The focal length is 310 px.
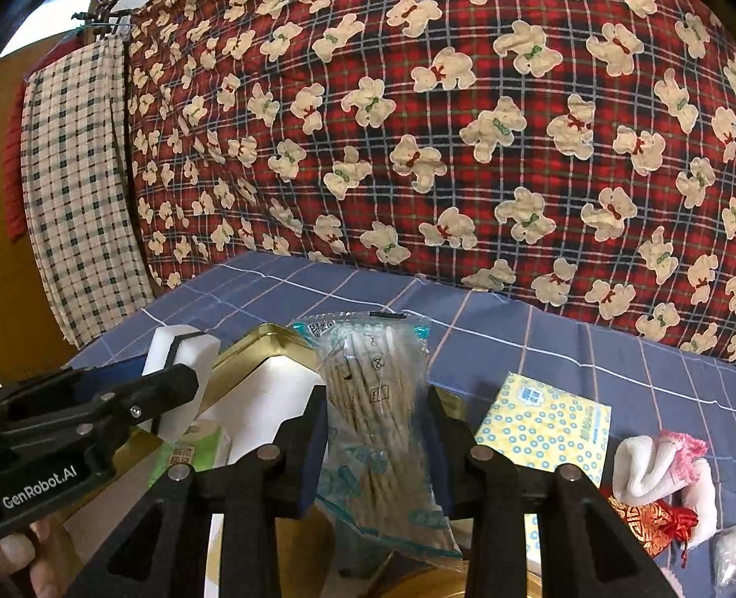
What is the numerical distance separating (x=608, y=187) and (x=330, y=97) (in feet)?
1.206

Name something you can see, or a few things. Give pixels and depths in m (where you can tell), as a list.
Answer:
- small clear bag (732,558)
- red plaid quilt (466,148): 0.310 m
- yellow dotted tissue pack (546,420): 0.160 m

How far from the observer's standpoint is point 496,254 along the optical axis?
1.205ft

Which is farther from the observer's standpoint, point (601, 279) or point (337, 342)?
point (601, 279)

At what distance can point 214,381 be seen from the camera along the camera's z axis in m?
0.235

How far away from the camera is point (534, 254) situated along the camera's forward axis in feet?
1.127

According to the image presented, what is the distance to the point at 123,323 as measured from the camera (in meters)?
0.377

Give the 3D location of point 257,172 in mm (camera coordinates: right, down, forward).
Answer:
(-189, -219, 468)

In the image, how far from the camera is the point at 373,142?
355mm

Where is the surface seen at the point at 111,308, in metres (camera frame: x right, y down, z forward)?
(-0.837, 0.017, 0.731)

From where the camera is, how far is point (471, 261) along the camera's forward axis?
39.0 cm

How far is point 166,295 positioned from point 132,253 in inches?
19.01

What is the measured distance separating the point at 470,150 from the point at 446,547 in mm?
361

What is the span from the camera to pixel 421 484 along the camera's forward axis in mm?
95

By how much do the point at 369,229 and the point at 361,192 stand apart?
0.189 ft

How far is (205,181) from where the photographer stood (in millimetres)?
598

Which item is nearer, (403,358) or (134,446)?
(403,358)

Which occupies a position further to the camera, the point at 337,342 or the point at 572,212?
the point at 572,212
